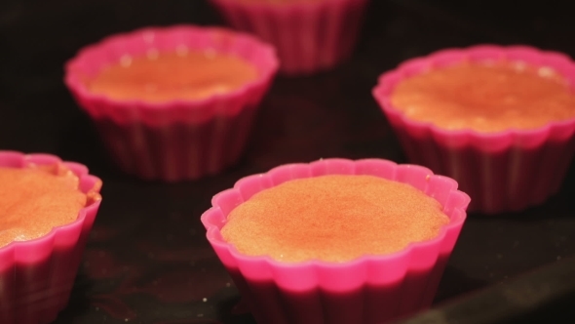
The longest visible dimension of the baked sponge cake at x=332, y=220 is 5.7 cm.
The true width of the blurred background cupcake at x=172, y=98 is 6.0 cm.
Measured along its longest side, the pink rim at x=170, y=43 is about 7.3 cm.
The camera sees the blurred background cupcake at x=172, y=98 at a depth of 41.9 cm.
